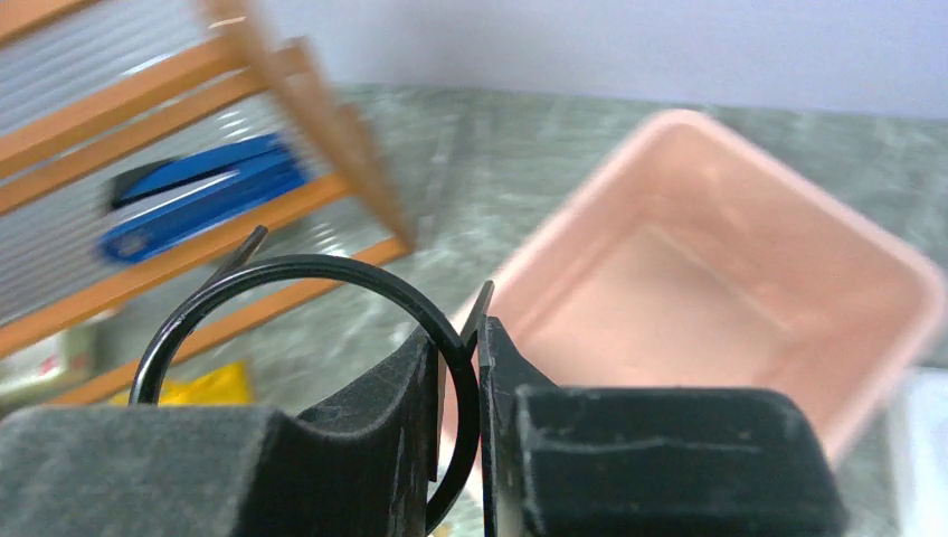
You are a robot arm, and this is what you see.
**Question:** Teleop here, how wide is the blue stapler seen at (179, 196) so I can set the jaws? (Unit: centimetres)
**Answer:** 5.5 cm

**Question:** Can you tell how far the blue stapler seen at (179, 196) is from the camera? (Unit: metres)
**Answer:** 0.340 m

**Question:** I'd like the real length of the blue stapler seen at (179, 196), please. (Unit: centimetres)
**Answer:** 13.4 cm

